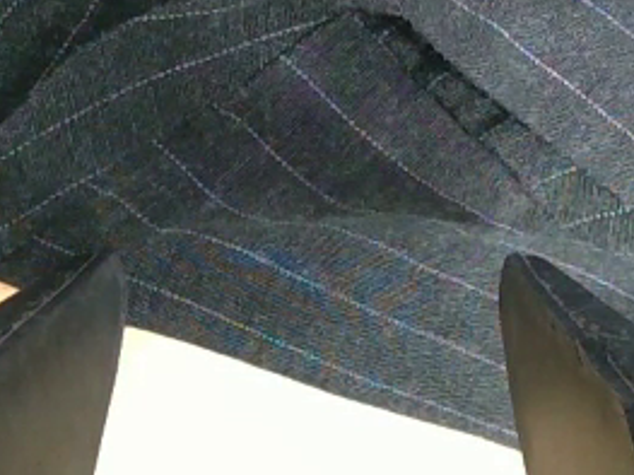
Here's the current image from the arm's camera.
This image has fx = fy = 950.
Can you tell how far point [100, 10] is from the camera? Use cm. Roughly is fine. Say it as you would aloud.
fourteen centimetres
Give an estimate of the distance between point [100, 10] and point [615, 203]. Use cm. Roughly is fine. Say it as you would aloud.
ten centimetres
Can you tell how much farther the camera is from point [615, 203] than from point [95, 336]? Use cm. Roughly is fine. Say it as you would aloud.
four centimetres
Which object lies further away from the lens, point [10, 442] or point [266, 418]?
point [266, 418]
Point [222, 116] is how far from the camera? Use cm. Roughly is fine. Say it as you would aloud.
fifteen centimetres
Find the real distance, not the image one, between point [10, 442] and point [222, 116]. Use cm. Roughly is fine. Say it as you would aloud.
six centimetres
